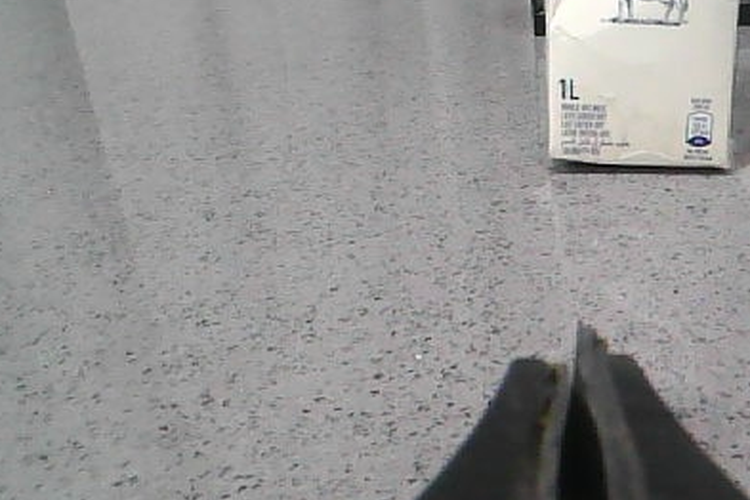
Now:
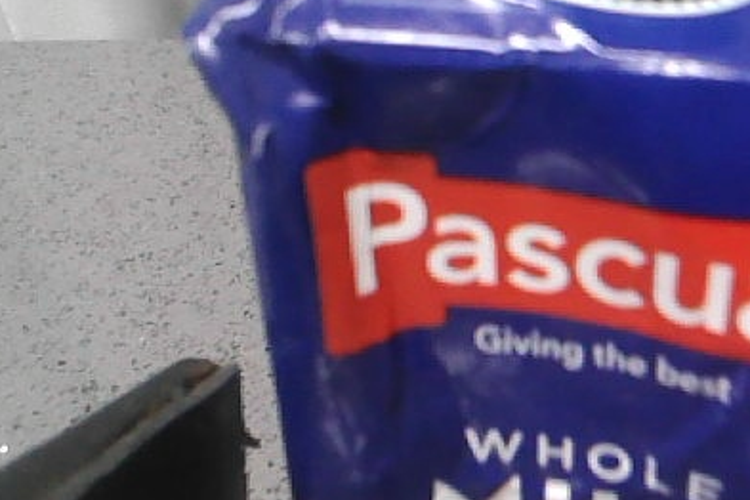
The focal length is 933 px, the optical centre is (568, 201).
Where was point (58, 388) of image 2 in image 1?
[350, 77]
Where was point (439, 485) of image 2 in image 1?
out of view
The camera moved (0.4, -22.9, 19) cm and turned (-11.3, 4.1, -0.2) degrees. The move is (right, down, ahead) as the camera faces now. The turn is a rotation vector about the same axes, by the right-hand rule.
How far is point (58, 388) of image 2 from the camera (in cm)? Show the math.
Match in image 1: (350, 77)
Lens distortion: small
Corrected for the turn = (350, 77) rotated by (11.3, -4.1, 0.2) degrees = (266, -124)
Parallax in y = -124 - 388 = -512 px
Pixels from centre = -124 - 201 = -325 px
Depth = (focal length * move down - pixels from centre * move ahead) / parallax = (933 * (-22.9) - (-325) * 19) / (-512) = (-21365.7 - (-6175)) / (-512) = -15190.7 / (-512) = 29.7 cm
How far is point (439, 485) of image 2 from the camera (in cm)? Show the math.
Match in image 1: out of view, so can't triangulate
Estimated depth ≈ 10.3 cm
